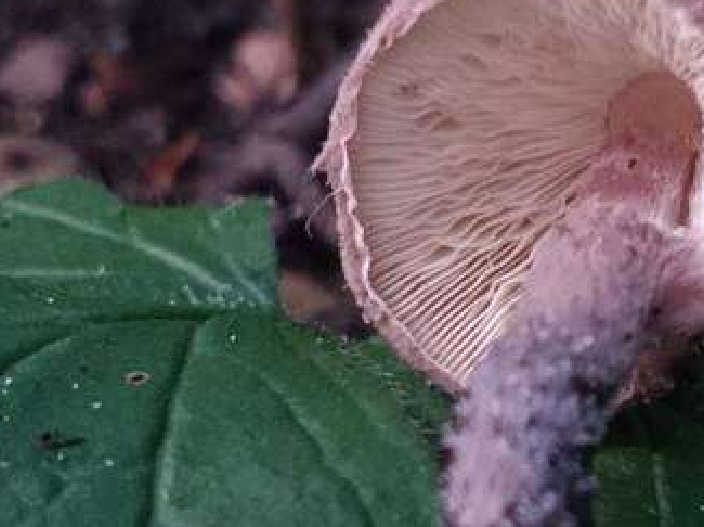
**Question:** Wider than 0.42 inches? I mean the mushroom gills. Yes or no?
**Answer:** yes

